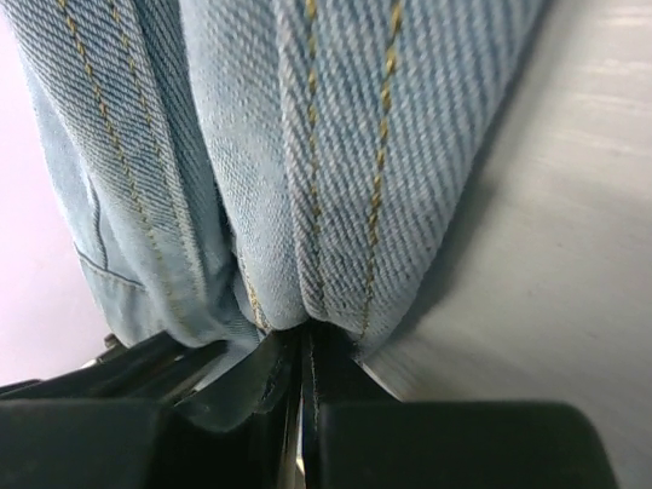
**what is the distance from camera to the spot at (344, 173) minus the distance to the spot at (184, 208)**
About -3.3 centimeters

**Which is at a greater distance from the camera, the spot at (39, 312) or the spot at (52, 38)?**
The spot at (39, 312)

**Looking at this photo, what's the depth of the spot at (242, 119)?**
About 7.6 centimeters

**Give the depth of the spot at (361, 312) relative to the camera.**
About 9.8 centimeters

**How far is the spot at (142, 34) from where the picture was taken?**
About 8.1 centimeters

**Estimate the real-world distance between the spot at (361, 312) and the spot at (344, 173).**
About 3.4 centimeters

